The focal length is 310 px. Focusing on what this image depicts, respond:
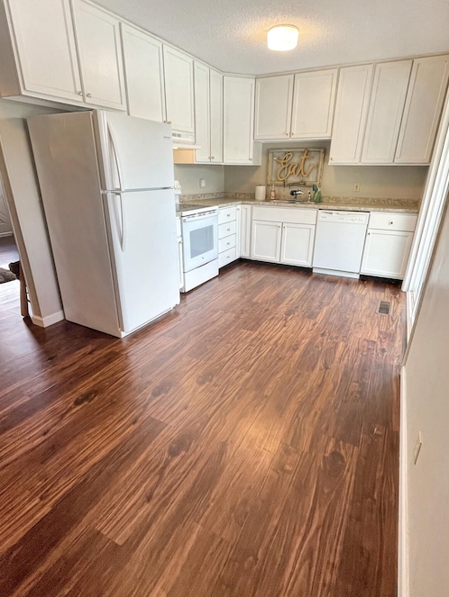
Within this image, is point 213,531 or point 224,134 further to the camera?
point 224,134

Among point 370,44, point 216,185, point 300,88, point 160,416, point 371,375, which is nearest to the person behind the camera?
point 160,416

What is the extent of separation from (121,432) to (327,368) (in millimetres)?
1424

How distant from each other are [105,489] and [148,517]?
25 cm

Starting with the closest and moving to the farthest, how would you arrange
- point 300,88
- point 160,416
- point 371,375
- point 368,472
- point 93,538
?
point 93,538 < point 368,472 < point 160,416 < point 371,375 < point 300,88

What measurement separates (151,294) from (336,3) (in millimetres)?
2638

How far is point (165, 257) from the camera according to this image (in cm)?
287

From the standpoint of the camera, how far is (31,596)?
1050 millimetres

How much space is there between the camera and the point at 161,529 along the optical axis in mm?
1241

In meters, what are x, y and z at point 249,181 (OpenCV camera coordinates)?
(0.39, -1.82, 4.86)

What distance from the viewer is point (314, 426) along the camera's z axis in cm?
173

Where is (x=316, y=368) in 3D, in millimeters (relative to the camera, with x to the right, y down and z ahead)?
(658, 504, 2239)

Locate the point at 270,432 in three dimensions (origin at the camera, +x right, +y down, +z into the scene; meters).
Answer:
(0.25, 0.73, 1.69)

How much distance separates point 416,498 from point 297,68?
4.35 m

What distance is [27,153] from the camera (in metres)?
2.44

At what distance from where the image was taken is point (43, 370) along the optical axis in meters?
2.21

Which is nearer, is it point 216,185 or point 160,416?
point 160,416

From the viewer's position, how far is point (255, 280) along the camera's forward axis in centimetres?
398

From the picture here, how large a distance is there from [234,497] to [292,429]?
1.65 feet

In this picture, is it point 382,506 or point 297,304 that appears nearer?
point 382,506

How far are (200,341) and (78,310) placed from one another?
115 centimetres

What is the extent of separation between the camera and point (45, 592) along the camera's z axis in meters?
1.06

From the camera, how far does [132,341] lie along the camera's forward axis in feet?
8.49
